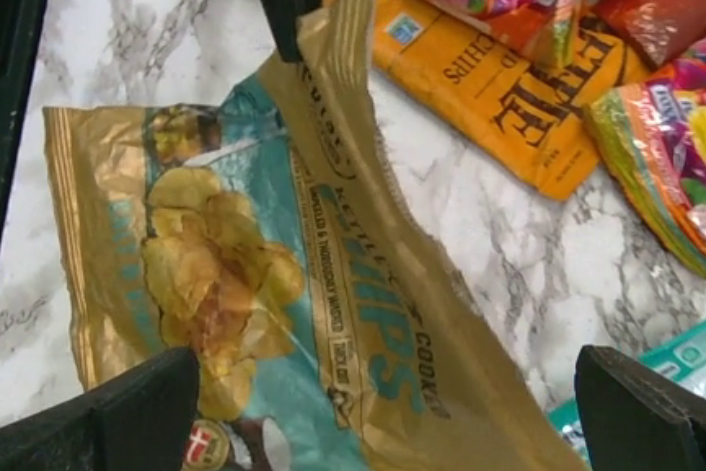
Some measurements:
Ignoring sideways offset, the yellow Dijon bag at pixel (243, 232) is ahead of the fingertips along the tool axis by 14.4 centimeters.
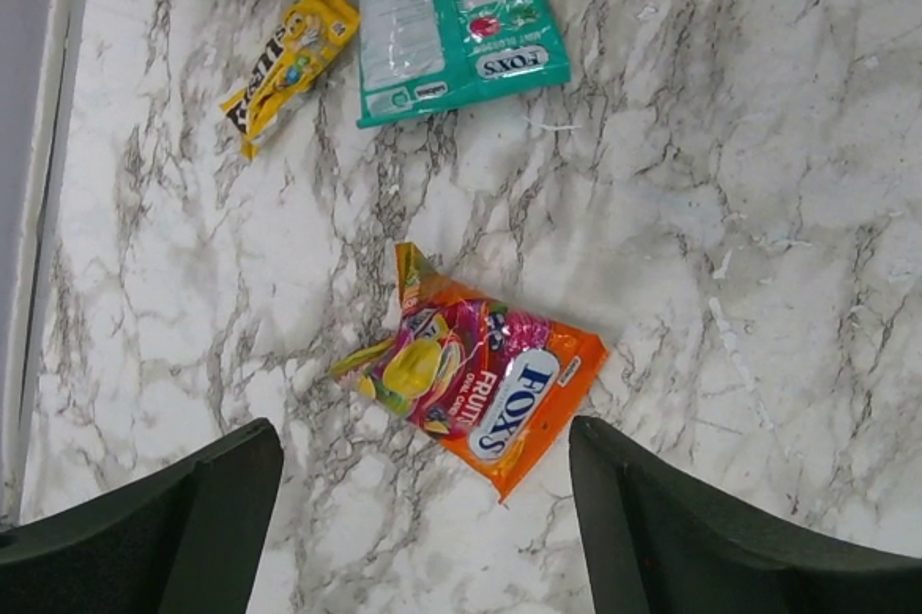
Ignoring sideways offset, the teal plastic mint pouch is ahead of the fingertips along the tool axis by 30.2 centimeters.
